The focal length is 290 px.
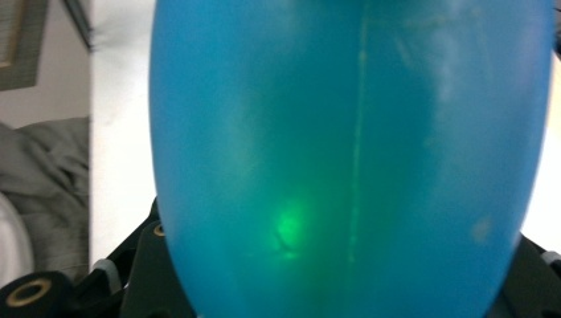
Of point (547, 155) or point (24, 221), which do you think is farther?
point (24, 221)

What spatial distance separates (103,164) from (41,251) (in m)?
0.128

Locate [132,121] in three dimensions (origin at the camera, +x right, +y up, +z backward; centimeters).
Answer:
(-17.2, 4.4, -33.6)

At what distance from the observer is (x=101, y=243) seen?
28.5cm

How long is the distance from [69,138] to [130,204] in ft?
0.484

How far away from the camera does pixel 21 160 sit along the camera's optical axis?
33.1 centimetres

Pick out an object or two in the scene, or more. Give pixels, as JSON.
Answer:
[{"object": "bottle", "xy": [344, 153]}]

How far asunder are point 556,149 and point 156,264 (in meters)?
0.405

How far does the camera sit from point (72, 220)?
350 millimetres

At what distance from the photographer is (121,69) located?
1.189ft

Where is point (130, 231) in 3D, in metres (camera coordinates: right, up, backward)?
(-0.151, -0.073, -0.288)

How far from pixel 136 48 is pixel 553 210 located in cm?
50.6

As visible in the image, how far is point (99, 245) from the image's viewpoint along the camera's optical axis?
11.19 inches

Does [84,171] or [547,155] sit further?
[84,171]

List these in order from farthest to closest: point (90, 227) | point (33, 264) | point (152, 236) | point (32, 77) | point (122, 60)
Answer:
point (32, 77)
point (122, 60)
point (33, 264)
point (90, 227)
point (152, 236)

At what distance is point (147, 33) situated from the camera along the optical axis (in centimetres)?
38.2

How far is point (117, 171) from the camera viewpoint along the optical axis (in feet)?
1.028

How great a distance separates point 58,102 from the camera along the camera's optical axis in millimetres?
1113
